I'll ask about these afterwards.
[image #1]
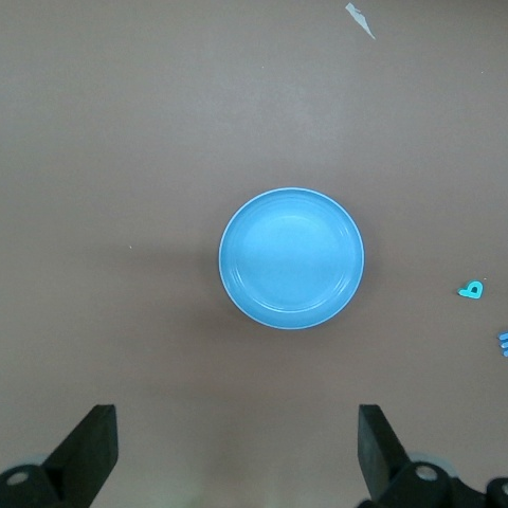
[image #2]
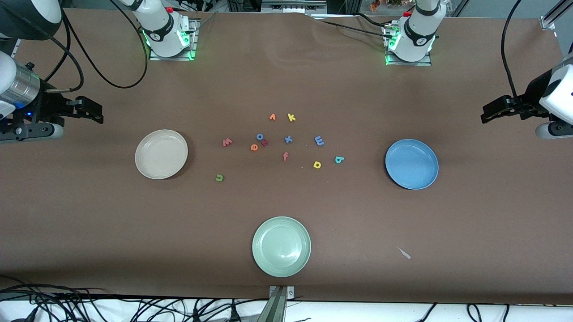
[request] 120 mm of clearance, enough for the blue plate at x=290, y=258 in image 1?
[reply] No.
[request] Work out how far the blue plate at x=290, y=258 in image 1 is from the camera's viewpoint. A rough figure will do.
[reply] ~573 mm.
